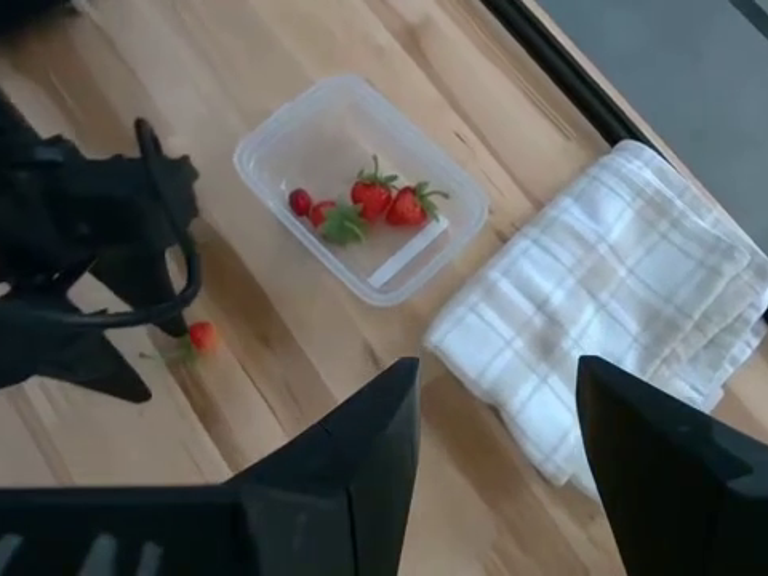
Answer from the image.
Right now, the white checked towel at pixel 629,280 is 32 centimeters from the gripper tips.
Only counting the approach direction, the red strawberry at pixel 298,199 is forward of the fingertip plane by 32 centimeters.
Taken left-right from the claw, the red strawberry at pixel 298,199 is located 14 centimeters left.
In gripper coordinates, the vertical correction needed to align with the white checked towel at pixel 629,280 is 8 centimeters down.
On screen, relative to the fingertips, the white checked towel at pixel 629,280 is higher.
